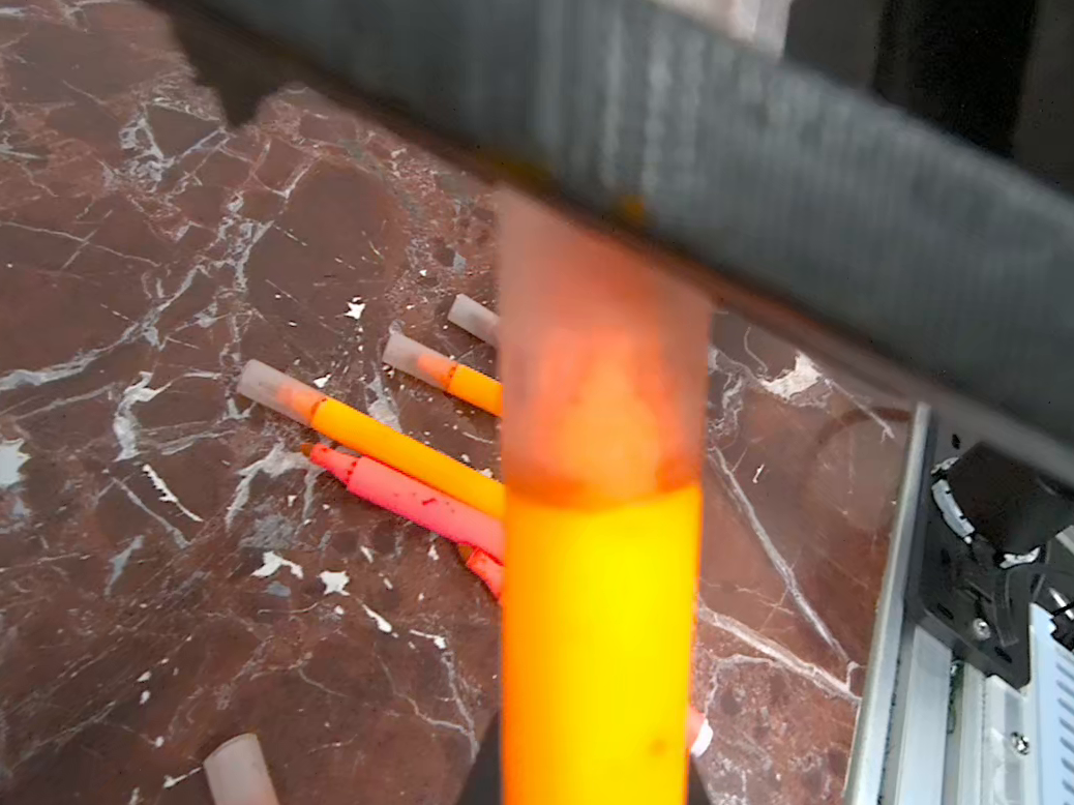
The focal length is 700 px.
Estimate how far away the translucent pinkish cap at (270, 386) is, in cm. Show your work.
Real size ≈ 3.4 cm
Endpoints: (241, 373), (314, 408)
Apparent size = √((314 - 241)² + (408 - 373)²) = 81 px
Depth = focal length × real size / apparent size = 700 × 3.4 / 81 = 29.4 cm
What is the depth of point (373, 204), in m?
0.43
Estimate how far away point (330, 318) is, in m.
0.36
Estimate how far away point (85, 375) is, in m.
0.29
